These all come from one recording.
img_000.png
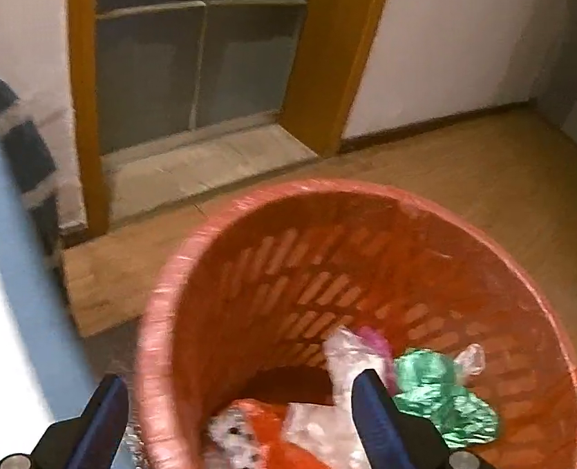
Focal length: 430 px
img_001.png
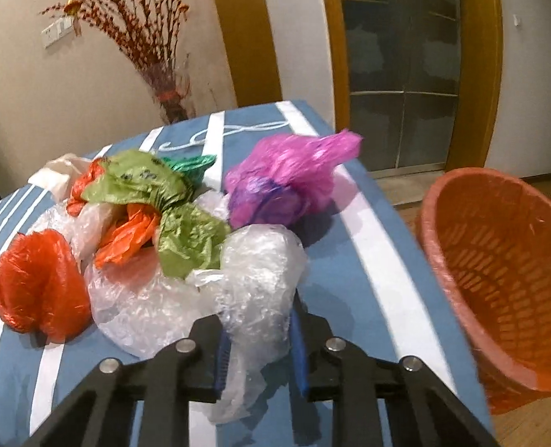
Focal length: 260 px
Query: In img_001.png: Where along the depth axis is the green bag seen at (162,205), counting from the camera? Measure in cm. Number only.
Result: 17.3
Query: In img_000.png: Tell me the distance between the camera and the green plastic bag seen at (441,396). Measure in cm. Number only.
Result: 29.0
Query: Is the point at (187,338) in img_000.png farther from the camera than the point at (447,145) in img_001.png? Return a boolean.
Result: False
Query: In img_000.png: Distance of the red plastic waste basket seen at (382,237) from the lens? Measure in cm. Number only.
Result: 32.5
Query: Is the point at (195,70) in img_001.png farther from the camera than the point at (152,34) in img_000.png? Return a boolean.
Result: False
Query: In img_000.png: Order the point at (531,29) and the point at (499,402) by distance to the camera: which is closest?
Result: point at (499,402)
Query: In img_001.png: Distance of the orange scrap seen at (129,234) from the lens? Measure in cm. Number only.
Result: 15.4
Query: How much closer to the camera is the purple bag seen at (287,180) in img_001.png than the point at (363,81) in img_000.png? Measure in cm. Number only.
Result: 141.1
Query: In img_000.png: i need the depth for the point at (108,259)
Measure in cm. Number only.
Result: 115.4
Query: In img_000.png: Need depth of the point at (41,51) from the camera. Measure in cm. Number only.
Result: 71.8
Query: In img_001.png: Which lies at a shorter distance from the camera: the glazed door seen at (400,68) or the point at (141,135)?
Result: point at (141,135)
